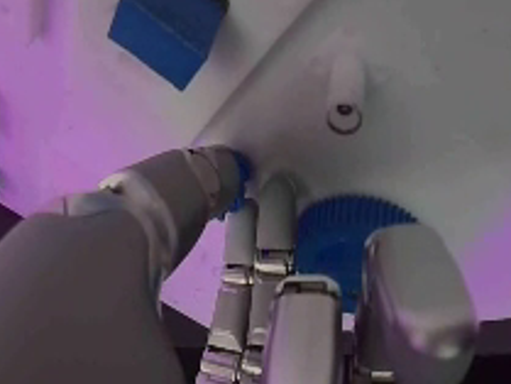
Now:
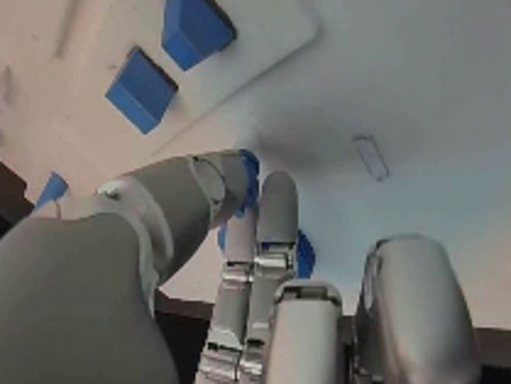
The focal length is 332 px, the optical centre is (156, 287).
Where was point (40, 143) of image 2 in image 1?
[46, 173]
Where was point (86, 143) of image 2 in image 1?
[100, 155]
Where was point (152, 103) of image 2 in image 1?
[191, 30]
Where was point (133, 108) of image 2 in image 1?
[159, 43]
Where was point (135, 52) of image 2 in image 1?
out of view
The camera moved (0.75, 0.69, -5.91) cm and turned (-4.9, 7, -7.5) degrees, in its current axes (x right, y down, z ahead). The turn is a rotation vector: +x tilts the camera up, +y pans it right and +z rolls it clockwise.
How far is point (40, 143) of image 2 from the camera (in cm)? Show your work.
Match in image 1: (46, 173)
Lens distortion: too large to triangulate
Depth ≈ 24.1 cm
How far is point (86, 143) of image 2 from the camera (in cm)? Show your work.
Match in image 1: (100, 155)
Lens distortion: too large to triangulate
Depth ≈ 20.2 cm
